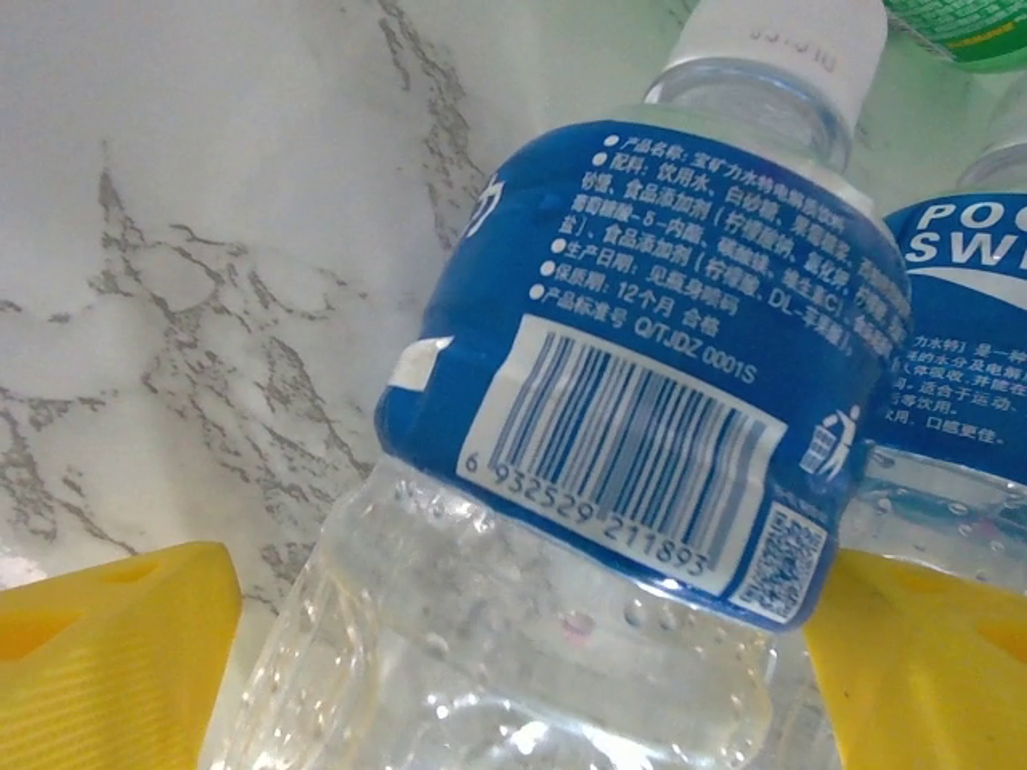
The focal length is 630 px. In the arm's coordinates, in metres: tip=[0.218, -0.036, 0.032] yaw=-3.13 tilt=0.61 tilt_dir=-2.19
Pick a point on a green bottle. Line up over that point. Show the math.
Green bottle: pixel (979, 32)
Where the gripper would land: (468, 535)
Error right in the image ~ 0.102 m
Error up in the image ~ 0.101 m
Image right, in the arm's axes = (cos(yaw), sin(yaw)) = (cos(-3.13), sin(-3.13)) = (-1.000, -0.012)
Image up, in the arm's axes = (-sin(yaw), cos(yaw)) = (0.012, -1.000)
Move = error right * image right + error up * image up = 0.102 * (-1.000, -0.012) + 0.101 * (0.012, -1.000) = (-0.101, -0.102) m
Goal = tip + move = (0.218, -0.036) + (-0.101, -0.102) = (0.117, -0.138) m
Distance to move = sqrt((-0.101)**2 + (-0.102)**2) = 0.144 m
Already lined up (within 0.02 m)? 0.144 >= 0.02, so no
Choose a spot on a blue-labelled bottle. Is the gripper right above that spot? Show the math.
Blue-labelled bottle: pixel (621, 409)
Where the gripper would land: (468, 535)
Error right in the image ~ -0.002 m
Error up in the image ~ 0.028 m
Image right, in the arm's axes = (cos(yaw), sin(yaw)) = (cos(-3.13), sin(-3.13)) = (-1.000, -0.012)
Image up, in the arm's axes = (-sin(yaw), cos(yaw)) = (0.012, -1.000)
Move = error right * image right + error up * image up = -0.002 * (-1.000, -0.012) + 0.028 * (0.012, -1.000) = (0.002, -0.028) m
Goal = tip + move = (0.218, -0.036) + (0.002, -0.028) = (0.220, -0.064) m
Distance to move = sqrt(0.002**2 + (-0.028)**2) = 0.028 m
Lined up (within 0.02 m)? 0.028 >= 0.02, so no
